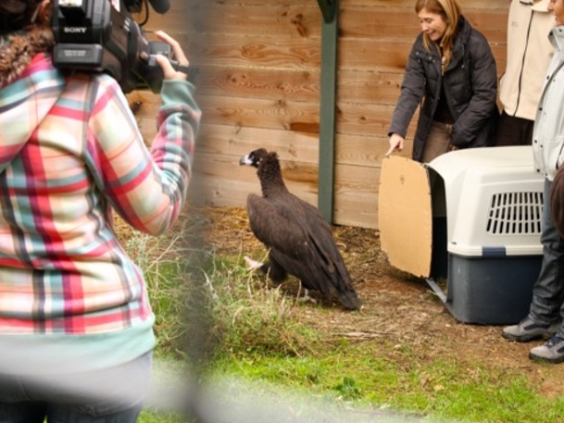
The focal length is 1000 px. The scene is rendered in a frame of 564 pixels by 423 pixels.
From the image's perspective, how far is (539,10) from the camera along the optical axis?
4.90m

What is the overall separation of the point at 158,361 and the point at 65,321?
84.0 inches

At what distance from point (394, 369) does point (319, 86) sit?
2.66 m

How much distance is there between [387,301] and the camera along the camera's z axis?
534 centimetres

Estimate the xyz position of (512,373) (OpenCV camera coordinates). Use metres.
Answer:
(0.99, 0.70, 4.29)

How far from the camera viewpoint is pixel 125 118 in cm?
170

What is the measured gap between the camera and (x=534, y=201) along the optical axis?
15.4 ft

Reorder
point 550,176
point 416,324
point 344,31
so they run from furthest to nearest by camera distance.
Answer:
point 344,31
point 416,324
point 550,176

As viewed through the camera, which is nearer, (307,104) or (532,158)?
(532,158)

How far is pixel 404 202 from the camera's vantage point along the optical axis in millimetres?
5367

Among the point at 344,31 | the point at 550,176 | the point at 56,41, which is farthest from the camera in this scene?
the point at 344,31

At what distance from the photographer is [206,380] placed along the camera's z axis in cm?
176

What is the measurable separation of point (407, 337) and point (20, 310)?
322 centimetres

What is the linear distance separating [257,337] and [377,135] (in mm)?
2364

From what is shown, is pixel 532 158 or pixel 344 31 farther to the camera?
pixel 344 31

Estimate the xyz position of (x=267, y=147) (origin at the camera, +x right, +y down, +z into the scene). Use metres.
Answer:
(-0.10, -0.43, 6.78)

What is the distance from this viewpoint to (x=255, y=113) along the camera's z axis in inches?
267

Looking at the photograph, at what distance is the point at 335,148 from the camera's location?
6.49 metres

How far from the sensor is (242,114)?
6834mm

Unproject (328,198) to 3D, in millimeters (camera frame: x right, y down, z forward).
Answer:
(305, -85, 6569)

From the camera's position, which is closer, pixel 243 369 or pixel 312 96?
pixel 243 369

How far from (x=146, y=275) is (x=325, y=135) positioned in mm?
2199

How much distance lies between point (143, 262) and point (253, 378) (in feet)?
2.84
